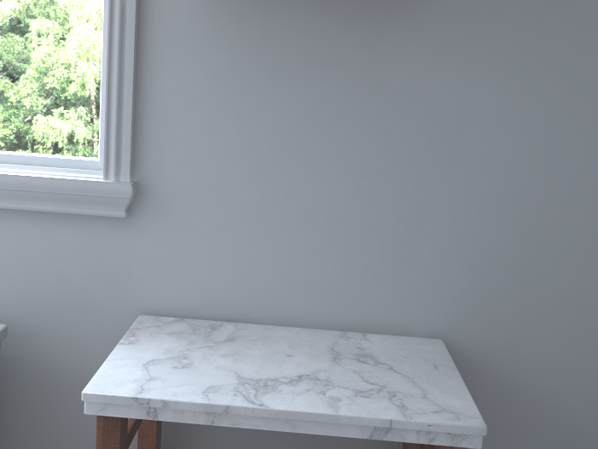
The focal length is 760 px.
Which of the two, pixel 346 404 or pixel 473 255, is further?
pixel 473 255

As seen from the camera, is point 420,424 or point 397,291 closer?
point 420,424

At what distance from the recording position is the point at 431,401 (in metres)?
1.64

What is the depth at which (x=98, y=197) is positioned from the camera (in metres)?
1.98

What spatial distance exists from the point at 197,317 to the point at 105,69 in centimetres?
72

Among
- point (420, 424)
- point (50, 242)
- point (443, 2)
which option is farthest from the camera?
point (50, 242)

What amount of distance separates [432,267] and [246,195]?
534 millimetres

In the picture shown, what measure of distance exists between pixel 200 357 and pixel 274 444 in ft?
1.63

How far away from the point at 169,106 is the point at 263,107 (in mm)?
248

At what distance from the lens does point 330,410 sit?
5.11 ft

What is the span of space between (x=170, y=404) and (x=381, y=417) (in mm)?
431

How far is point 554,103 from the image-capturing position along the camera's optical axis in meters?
1.96

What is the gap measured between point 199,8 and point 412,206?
2.49ft

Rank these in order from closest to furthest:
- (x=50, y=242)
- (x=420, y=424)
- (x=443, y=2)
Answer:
(x=420, y=424) → (x=443, y=2) → (x=50, y=242)

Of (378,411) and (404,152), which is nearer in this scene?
(378,411)

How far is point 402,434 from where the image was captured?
1.55 m

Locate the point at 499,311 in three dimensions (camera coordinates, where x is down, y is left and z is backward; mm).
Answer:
(233, -539, -2064)

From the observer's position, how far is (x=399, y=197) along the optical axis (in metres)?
2.01

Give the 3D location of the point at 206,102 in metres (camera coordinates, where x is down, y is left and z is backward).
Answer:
(-0.32, 0.24, -1.98)

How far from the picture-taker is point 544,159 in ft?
6.53

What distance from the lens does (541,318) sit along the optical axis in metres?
2.07

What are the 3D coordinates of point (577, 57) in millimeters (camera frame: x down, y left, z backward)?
(-423, -706, -1942)

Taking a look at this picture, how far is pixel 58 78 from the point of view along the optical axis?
13560mm
